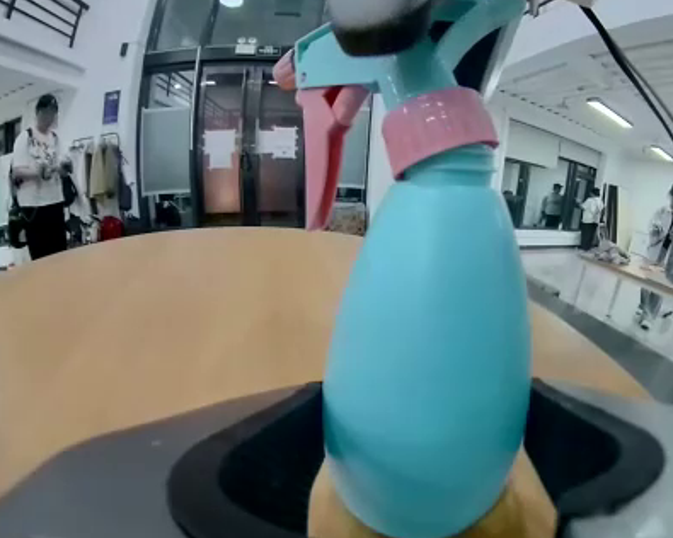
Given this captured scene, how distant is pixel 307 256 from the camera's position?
472mm

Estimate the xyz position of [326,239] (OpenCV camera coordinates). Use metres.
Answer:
(-0.024, -0.067, 0.593)

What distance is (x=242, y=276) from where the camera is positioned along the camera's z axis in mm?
382

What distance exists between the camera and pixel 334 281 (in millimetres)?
362

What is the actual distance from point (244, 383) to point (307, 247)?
36.0cm

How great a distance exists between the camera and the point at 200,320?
26.8cm

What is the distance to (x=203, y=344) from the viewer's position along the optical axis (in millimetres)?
228

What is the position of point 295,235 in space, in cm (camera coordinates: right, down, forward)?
(-9.7, -7.7, 62.2)

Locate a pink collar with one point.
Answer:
(442, 130)

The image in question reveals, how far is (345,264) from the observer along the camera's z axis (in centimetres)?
42.7

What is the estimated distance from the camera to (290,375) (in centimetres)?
19.2

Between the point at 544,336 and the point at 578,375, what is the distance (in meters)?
0.063

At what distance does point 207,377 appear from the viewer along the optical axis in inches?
7.54
